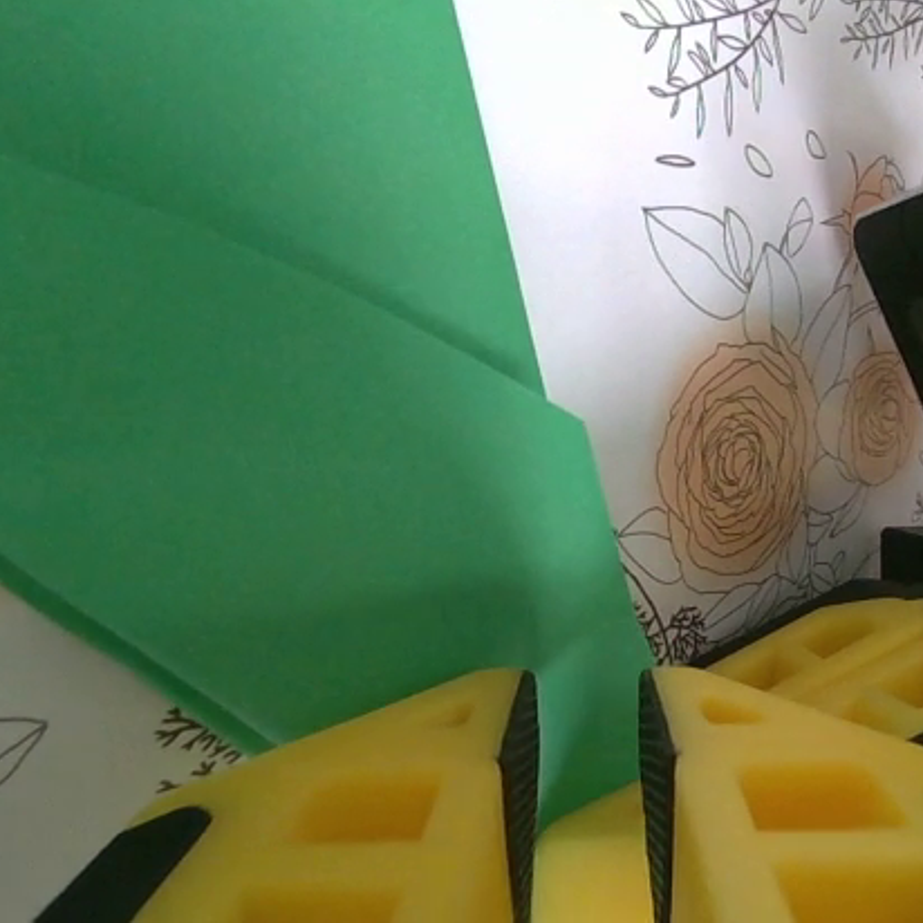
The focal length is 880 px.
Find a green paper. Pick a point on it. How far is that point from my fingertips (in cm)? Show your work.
Where the fingertips would meet: at (589, 706), depth ≈ 9.4 cm
Green paper: at (287, 502), depth ≈ 8.5 cm
Forward = object depth - fingertip depth = 8.5 - 9.4 = -0.9 cm
Right of the fingertips ≈ -2.9 cm
Down from the fingertips ≈ -2.3 cm
Total distance = √(forward² + right² + down²) = √((-0.9)² + (-2.9)² + (-2.3)²) = 3.8 cm
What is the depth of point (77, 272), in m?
0.07
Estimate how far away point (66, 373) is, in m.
0.07
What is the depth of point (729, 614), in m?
0.14
